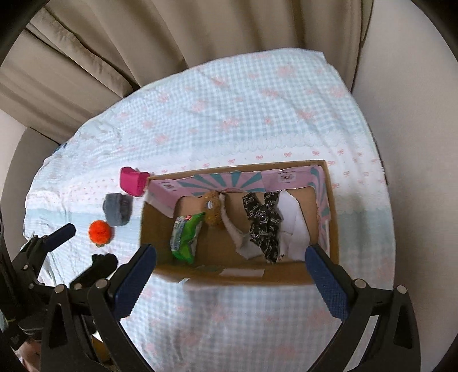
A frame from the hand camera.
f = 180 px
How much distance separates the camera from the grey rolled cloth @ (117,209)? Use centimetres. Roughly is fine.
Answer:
That's 37 centimetres.
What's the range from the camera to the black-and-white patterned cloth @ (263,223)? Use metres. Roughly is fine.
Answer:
Depth: 0.28 metres.
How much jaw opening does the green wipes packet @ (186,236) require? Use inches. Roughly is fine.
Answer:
It measures about 2 inches.
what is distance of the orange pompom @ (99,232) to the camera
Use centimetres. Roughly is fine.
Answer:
36 centimetres from the camera.
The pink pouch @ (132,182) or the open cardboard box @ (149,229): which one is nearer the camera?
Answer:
Looks like the open cardboard box.
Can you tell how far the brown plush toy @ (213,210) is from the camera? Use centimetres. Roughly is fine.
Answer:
29 centimetres.
